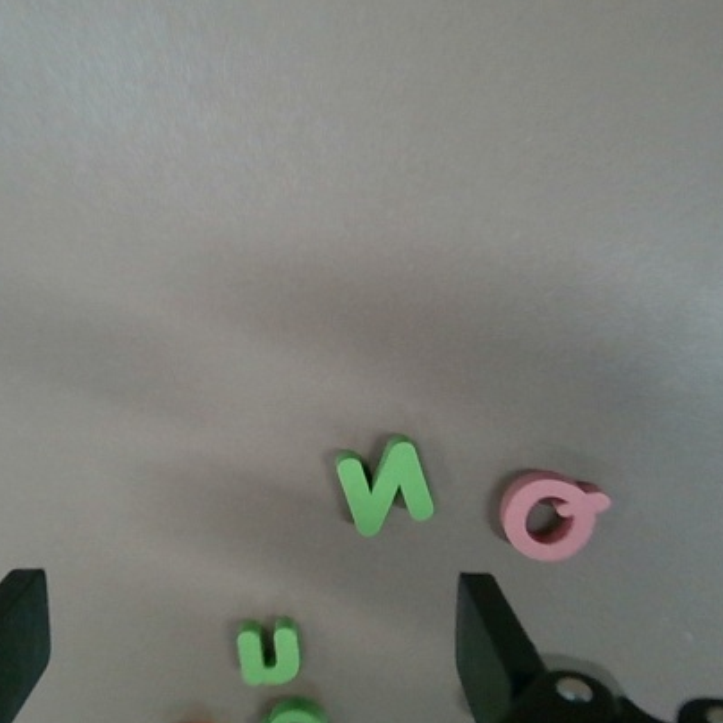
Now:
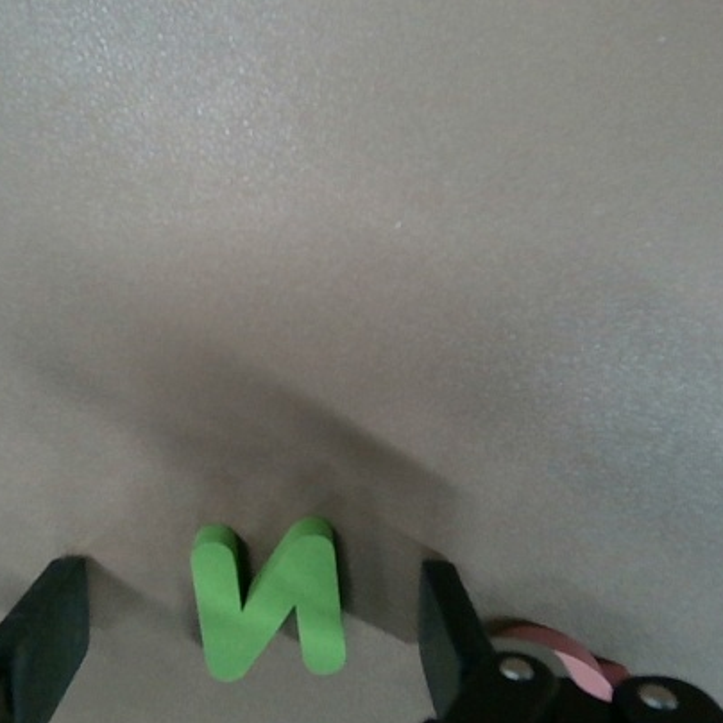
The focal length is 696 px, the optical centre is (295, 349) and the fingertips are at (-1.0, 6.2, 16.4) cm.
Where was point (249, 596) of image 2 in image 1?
[373, 485]
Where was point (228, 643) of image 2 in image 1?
[366, 513]
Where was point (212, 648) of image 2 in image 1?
[358, 517]
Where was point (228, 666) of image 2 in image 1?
[369, 527]
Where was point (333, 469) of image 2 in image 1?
[403, 405]
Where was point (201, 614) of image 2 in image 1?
[348, 500]
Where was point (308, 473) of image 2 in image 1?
[391, 410]
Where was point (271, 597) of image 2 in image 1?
[385, 483]
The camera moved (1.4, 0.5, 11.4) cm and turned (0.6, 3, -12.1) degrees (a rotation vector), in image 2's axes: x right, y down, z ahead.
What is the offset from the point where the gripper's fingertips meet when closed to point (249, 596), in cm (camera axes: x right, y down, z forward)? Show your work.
In image 1: (373, 485)
Lens distortion: small
Corrected for the turn = (373, 485) rotated by (-0.6, -3, 12.1) degrees = (306, 502)
Disparity in y = 502 - 596 = -94 px
Pixels from centre = 502 - 349 = 153 px
Depth = (focal length × move down - pixels from centre × move ahead) / disparity = (696 × 0.5 - 153 × 11.4) / (-94) = (348 - 1744.2) / (-94) = -1396.2 / (-94) = 14.9 cm
Right of the camera = (x - centre x) × depth / focal length = (249 - 295) × 14.9 / 696 = -1.0 cm
Down from the camera = (y - centre y) × depth / focal length = (596 - 349) × 14.9 / 696 = 5.3 cm
Offset = (right, down, depth) - fingertips = (-1.0, 5.3, 14.9) - (-1.0, 6.2, 16.4) = (0.0, -0.9, -1.5) cm
Between the fingers? maybe
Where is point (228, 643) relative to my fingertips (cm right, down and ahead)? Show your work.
In image 1: (366, 513)
Lens distortion: small
Corrected for the turn = (366, 513) rotated by (-0.6, -3, 12.1) degrees = (293, 528)
Disparity in y = 528 - 643 = -115 px
Pixels from centre = 528 - 349 = 179 px
Depth = (focal length × move down - pixels from centre × move ahead) / disparity = (696 × 0.5 - 179 × 11.4) / (-115) = (348 - 2040.6) / (-115) = -1692.6 / (-115) = 14.7 cm
Right of the camera = (x - centre x) × depth / focal length = (228 - 295) × 14.7 / 696 = -1.4 cm
Down from the camera = (y - centre y) × depth / focal length = (643 - 349) × 14.7 / 696 = 6.2 cm
Offset = (right, down, depth) - fingertips = (-1.4, 6.2, 14.7) - (-1.0, 6.2, 16.4) = (-0.4, 0.0, -1.7) cm
Between the fingers? yes
